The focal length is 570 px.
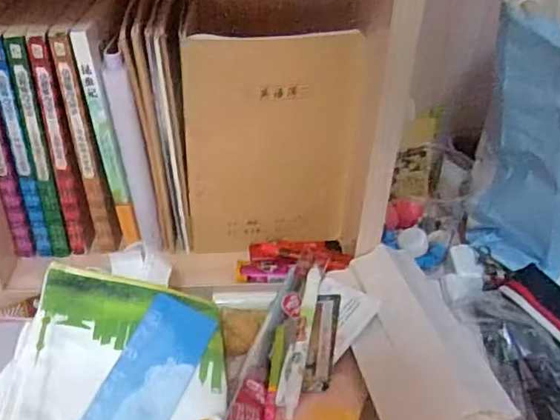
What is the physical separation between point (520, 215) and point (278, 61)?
244 millimetres

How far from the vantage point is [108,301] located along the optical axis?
39.0cm

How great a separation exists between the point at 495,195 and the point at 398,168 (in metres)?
0.108

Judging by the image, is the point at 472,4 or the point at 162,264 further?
the point at 472,4

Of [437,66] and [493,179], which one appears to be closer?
[493,179]

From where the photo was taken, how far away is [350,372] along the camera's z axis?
0.405m

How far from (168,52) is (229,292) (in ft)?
0.663

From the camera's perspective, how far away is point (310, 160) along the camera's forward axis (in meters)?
0.492

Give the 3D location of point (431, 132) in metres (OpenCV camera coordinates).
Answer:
(0.150, -0.077, 0.580)

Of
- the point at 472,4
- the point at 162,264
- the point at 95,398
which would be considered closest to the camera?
the point at 95,398

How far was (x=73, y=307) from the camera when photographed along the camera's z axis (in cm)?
37.8

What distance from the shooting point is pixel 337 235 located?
0.549m

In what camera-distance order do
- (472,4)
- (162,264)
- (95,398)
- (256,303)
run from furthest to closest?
(472,4) → (256,303) → (162,264) → (95,398)

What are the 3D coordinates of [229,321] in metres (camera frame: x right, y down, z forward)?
(-0.039, 0.085, 0.440)

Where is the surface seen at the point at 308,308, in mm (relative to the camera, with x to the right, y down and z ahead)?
(22, 76, 449)

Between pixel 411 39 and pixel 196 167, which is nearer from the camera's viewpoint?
pixel 411 39

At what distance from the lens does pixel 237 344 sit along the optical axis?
429 millimetres

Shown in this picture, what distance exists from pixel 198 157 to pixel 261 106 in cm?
6.9

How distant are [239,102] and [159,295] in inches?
6.29

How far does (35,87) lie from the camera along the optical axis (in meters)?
0.413

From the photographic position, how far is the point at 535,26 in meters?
0.395

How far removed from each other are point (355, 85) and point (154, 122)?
0.161 meters

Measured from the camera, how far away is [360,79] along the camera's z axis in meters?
0.449
